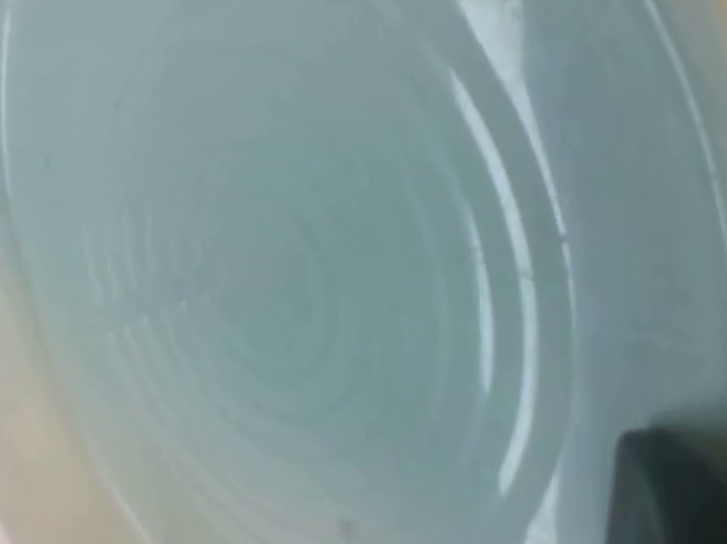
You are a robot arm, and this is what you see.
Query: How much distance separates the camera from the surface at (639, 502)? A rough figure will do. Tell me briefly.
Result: It's roughly 10 centimetres from the lens.
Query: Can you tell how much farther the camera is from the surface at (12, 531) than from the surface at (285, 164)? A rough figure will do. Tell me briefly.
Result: Just about 7 centimetres.
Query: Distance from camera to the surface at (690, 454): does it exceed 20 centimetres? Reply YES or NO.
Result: NO
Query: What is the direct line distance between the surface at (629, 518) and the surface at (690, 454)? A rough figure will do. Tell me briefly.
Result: It's about 1 centimetre.
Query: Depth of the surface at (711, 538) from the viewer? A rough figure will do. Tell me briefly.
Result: About 9 centimetres.
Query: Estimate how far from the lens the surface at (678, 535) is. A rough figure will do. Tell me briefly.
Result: Looks like 9 centimetres.
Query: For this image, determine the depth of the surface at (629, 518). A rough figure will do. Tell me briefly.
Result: The depth is 11 centimetres.
